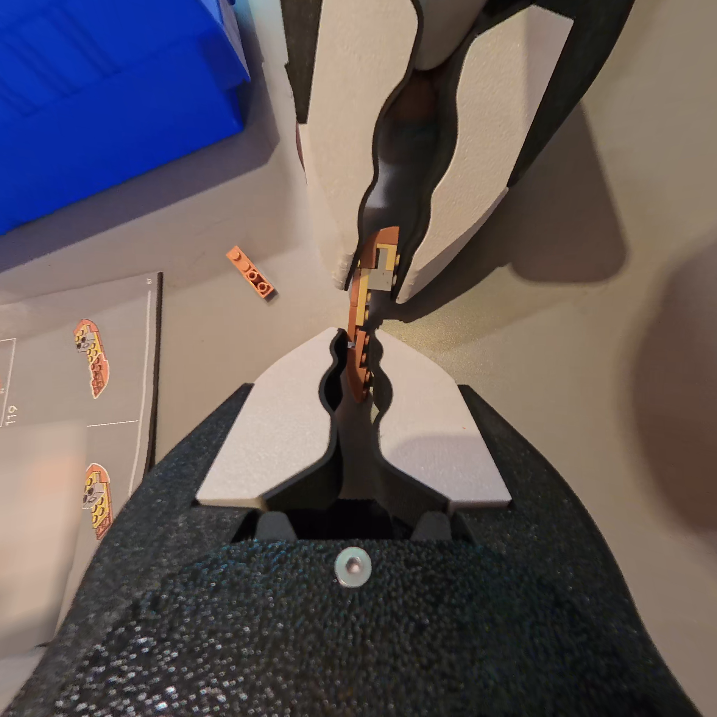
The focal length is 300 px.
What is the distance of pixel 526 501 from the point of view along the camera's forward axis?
63mm

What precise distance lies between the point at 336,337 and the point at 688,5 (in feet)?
0.79

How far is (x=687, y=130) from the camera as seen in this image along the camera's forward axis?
13.9 cm

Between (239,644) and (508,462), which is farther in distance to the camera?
(508,462)

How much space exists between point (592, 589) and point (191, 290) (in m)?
0.20

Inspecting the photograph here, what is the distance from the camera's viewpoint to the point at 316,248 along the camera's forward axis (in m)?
0.17

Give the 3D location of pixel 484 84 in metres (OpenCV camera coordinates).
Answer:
(0.037, -0.081, 0.090)

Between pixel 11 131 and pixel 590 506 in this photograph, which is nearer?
pixel 590 506

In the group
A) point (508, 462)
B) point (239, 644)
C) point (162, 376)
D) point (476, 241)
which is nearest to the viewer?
point (239, 644)

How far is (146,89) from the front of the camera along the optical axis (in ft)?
0.50

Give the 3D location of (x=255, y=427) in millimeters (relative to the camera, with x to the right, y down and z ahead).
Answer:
(-26, 18, 78)

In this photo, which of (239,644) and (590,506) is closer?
(239,644)

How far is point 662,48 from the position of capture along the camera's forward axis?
148 mm

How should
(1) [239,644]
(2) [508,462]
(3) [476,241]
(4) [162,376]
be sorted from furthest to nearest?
1. (4) [162,376]
2. (3) [476,241]
3. (2) [508,462]
4. (1) [239,644]

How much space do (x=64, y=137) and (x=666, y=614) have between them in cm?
34.6

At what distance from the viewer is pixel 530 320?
137mm

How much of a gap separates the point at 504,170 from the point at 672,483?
0.13 m

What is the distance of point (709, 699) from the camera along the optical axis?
0.335 ft

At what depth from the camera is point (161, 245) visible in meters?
0.19

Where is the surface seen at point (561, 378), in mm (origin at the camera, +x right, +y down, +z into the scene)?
(87, 8, 130)

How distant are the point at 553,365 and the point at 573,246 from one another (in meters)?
0.06

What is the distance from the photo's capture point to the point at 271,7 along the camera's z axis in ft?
0.68

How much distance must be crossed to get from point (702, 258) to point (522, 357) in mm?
83
